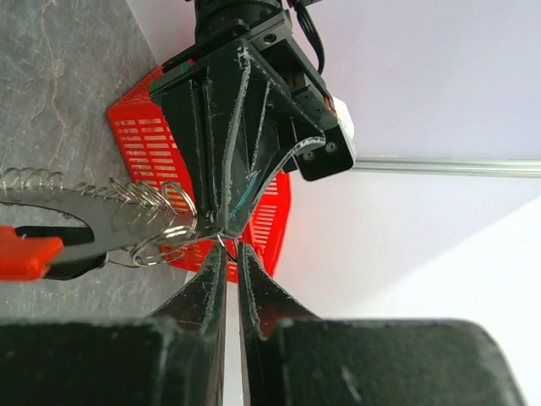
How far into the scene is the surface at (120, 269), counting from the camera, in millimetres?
642 millimetres
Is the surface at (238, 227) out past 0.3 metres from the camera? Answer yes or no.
no
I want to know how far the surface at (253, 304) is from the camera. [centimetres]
8.2 centimetres
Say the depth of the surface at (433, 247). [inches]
34.7 inches
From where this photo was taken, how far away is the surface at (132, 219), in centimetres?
14.3 centimetres
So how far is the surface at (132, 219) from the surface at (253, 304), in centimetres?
8.2 centimetres
